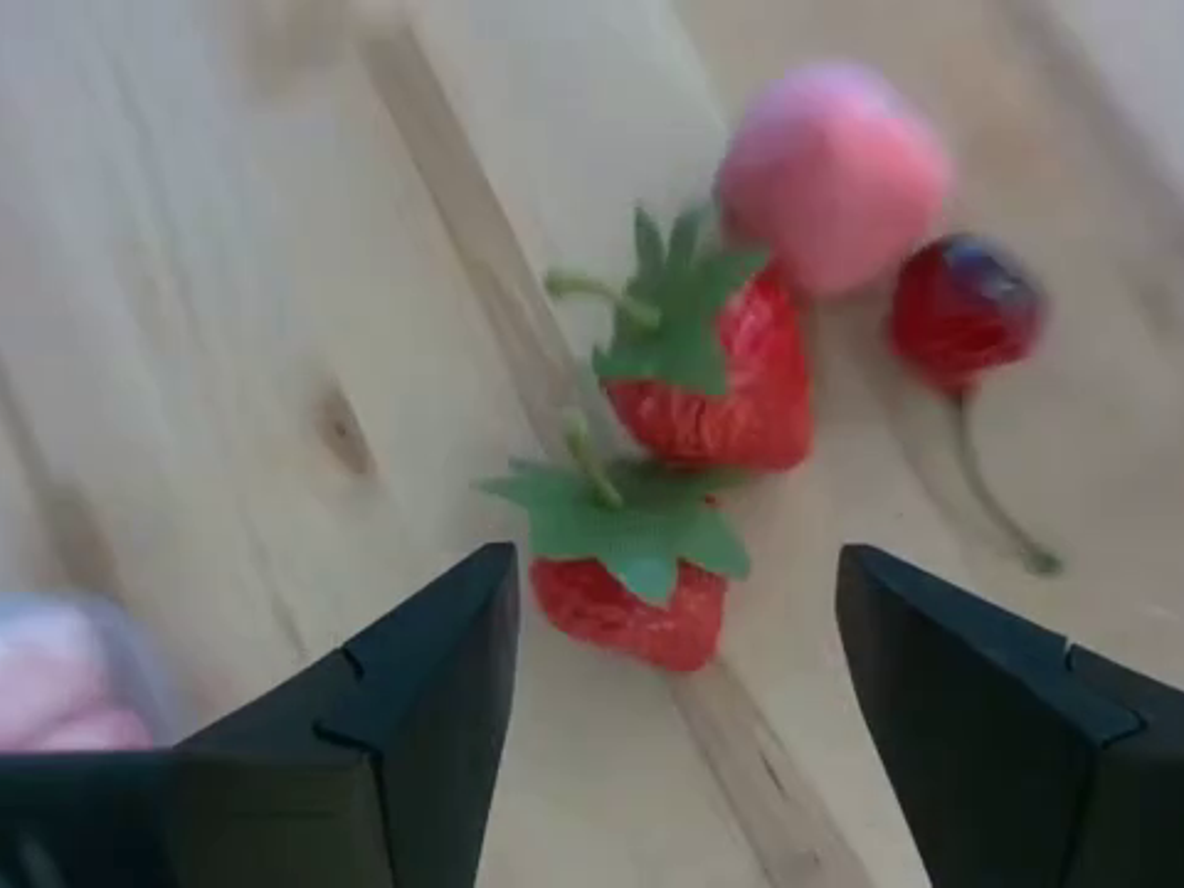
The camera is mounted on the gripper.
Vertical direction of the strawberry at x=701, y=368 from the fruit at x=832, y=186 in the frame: down
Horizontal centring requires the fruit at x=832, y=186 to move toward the left.
